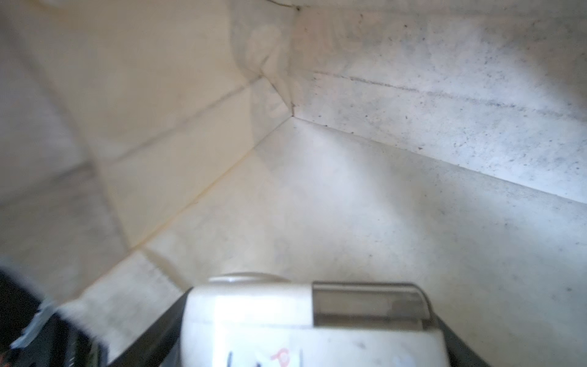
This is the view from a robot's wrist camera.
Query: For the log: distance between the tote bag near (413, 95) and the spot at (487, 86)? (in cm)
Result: 5.0 centimeters
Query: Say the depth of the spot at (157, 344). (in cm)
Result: 6.5 centimeters
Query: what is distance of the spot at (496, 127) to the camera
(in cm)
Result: 16.6 centimeters
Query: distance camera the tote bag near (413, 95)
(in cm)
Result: 18.9 centimeters
